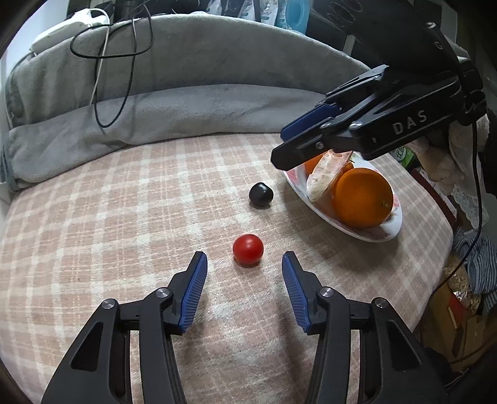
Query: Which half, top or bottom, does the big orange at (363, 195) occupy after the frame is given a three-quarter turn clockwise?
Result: Top.
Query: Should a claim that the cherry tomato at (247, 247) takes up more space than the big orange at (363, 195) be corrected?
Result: Yes.
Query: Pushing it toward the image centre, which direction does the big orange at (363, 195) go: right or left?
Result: Left.
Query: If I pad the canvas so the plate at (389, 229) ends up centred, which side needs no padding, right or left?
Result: Left.
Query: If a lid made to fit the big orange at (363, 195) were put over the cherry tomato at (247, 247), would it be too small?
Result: No.
